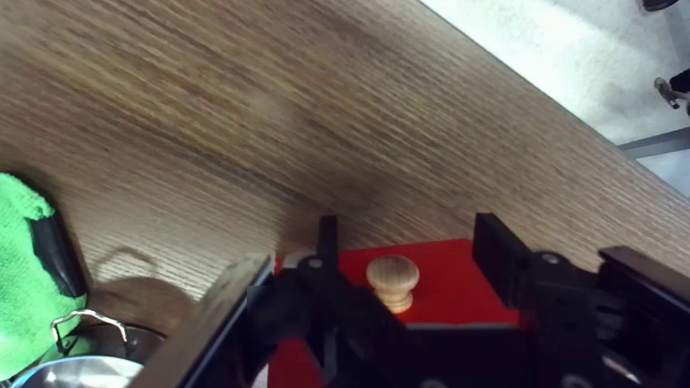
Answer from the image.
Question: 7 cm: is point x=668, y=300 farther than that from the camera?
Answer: yes

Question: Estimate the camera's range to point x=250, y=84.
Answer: around 18.8 cm

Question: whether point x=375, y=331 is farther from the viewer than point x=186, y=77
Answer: no

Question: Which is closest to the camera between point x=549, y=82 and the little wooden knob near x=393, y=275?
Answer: the little wooden knob near x=393, y=275

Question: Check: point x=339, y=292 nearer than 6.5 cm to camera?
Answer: no

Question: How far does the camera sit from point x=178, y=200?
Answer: around 20.9 cm

